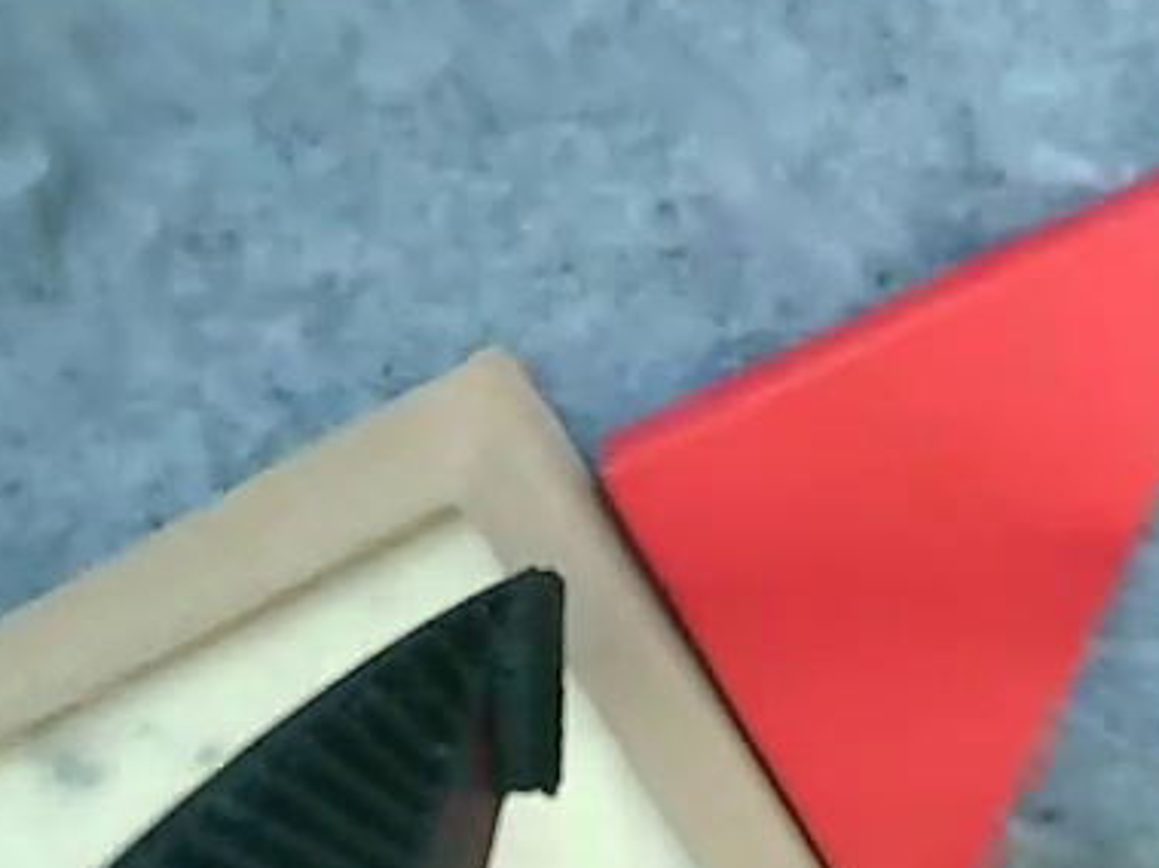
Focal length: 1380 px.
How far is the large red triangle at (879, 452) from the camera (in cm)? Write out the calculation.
True size ≈ 4.0 cm
Opposite edges: (727, 382), (1124, 566)
Size in the image = √((1124 - 727)² + (566 - 382)²) = 438 px
Distance from the camera = focal length × true size / size in the image = 1380 × 4.0 / 438 = 12.6 cm
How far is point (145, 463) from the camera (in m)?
0.146
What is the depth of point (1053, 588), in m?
0.129
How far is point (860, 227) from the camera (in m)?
0.127
